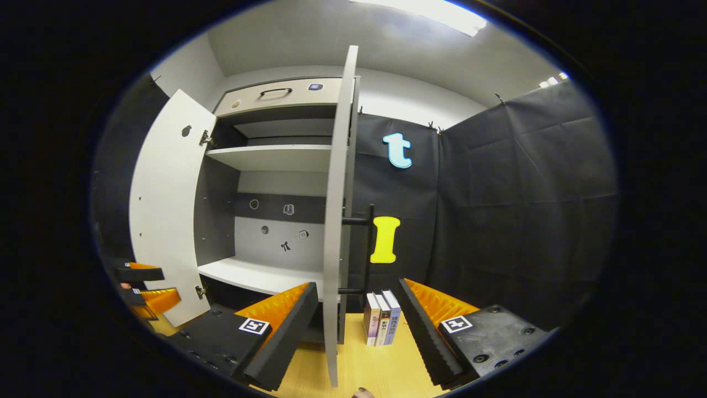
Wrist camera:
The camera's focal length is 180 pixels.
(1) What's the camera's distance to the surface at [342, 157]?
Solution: Somewhere near 16.4cm.
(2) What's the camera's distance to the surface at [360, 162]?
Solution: Somewhere near 105.7cm.
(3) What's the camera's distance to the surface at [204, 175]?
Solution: Somewhere near 42.8cm.
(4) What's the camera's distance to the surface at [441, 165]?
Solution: Somewhere near 111.4cm.
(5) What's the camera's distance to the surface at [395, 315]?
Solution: Somewhere near 49.7cm.
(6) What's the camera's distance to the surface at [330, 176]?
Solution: Somewhere near 16.2cm.
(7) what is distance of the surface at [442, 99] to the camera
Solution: The surface at [442, 99] sits about 142.8cm away.
